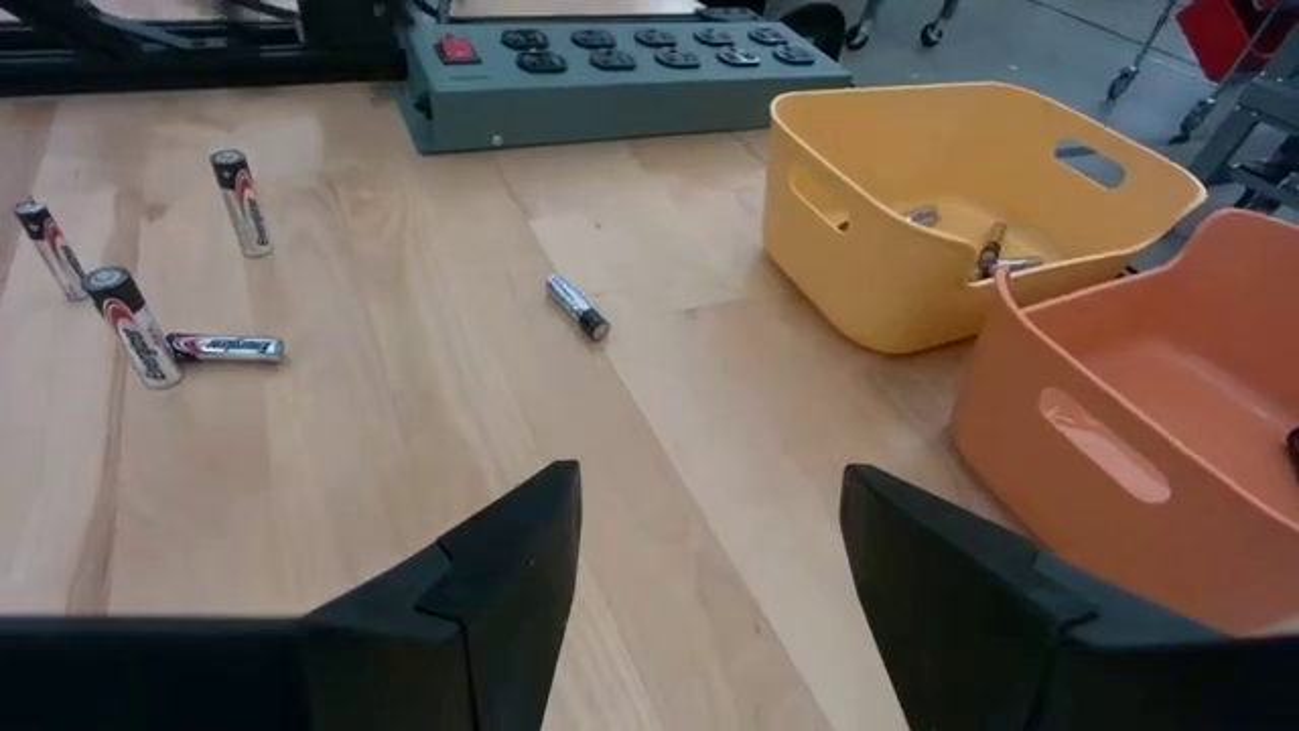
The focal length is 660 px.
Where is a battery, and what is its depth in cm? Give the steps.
Pixel: (110, 283)
Edge pixels: (99, 268), (169, 385)
Span in pixels = √((169 − 99)² + (385 − 268)²) = 136 px
Real span ≈ 5.0 cm
Distance = focal length × real span / span in pixels = 660 × 5.0 / 136 = 24.3 cm
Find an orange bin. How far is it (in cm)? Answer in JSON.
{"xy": [1125, 417], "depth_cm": 19.6}
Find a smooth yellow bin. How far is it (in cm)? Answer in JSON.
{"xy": [881, 153], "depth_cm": 39.2}
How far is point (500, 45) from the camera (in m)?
0.440
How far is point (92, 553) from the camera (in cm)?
20.3
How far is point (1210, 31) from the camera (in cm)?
295.1
